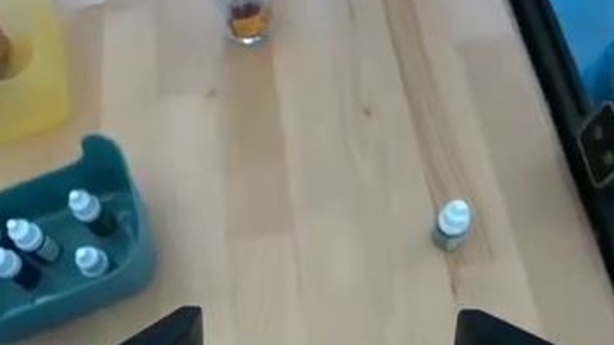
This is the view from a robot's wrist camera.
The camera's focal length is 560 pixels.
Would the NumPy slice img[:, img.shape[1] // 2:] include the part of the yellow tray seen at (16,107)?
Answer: no
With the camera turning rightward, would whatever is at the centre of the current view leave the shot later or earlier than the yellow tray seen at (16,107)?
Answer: later
